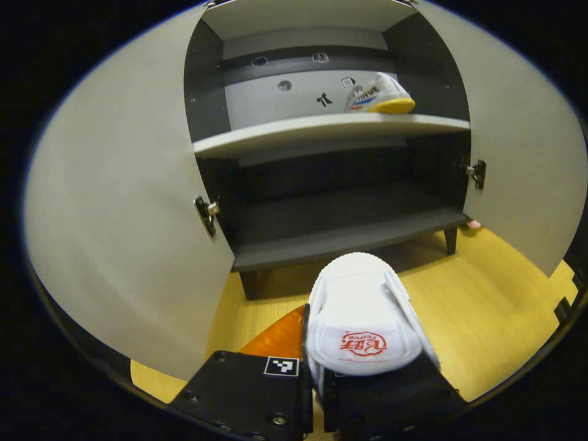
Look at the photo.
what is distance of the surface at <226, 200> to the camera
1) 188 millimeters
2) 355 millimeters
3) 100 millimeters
2
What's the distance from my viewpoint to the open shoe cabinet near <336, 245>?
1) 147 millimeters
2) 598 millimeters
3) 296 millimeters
3
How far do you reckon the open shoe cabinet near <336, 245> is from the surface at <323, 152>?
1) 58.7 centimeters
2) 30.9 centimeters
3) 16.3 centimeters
2
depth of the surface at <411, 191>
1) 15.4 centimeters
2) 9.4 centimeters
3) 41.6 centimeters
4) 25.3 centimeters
3
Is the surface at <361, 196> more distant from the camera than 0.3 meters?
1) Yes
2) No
1
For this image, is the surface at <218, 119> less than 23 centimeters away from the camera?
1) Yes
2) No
2
